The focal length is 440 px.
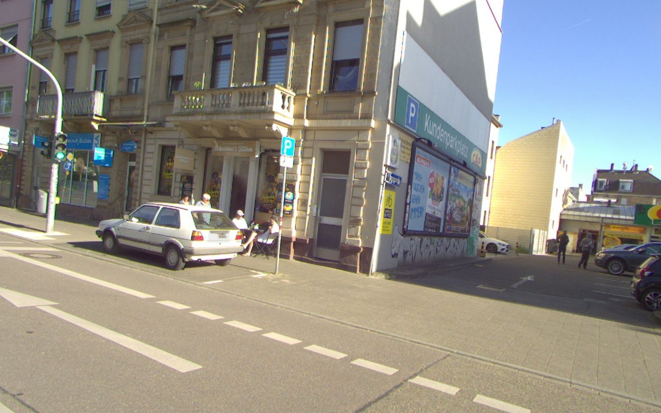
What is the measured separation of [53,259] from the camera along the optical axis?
9.88 metres

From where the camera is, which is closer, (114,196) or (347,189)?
(347,189)

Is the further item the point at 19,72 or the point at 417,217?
the point at 19,72

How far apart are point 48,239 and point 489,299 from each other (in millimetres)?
12453

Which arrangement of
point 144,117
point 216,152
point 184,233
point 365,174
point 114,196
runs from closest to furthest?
point 184,233, point 365,174, point 216,152, point 144,117, point 114,196

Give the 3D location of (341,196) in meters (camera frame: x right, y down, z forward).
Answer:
(0.32, -0.26, 13.00)

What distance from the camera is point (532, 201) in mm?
42567

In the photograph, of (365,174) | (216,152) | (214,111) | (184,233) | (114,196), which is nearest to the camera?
(184,233)

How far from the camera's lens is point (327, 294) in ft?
29.7

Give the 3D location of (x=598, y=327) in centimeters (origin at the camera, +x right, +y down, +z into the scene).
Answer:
(521, 226, 832)

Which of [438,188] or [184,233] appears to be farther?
[438,188]

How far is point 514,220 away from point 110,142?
1460 inches

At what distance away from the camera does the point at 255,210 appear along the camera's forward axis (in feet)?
48.2

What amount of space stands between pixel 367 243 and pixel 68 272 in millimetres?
7061

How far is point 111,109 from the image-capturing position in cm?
1899

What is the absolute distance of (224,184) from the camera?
1520 centimetres

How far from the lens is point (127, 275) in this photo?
9.14 meters

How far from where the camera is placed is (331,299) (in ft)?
28.4

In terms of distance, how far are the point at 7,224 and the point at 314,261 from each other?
11.3m

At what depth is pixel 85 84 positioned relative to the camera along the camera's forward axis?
66.0ft

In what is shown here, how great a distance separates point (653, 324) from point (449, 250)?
908cm

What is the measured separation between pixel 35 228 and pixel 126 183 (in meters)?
4.26

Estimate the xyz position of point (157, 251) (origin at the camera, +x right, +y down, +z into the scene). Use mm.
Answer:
(-3998, 1014, 10321)
